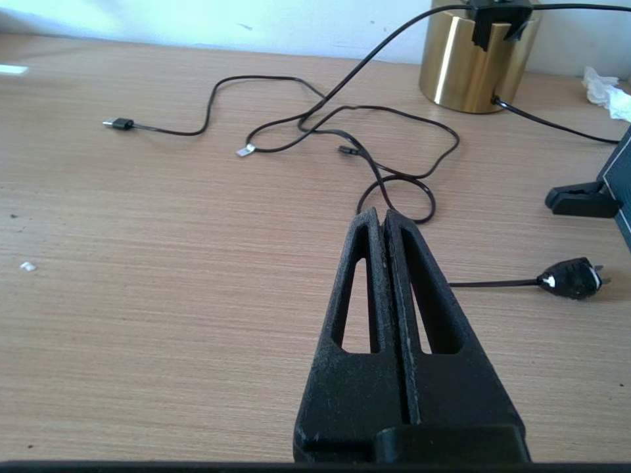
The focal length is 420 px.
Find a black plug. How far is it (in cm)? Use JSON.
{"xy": [570, 280], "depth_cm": 31.9}
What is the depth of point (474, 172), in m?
0.42
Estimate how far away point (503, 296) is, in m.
0.33
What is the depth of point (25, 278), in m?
0.31
